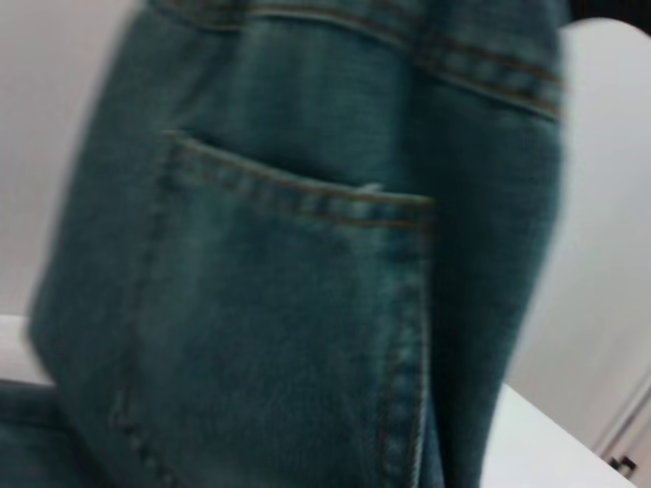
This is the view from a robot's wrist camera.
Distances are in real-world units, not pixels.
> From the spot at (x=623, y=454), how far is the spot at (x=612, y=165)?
54.5 cm.
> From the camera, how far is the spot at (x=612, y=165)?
62.9 cm.
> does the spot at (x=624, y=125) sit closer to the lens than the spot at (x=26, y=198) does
Nope.
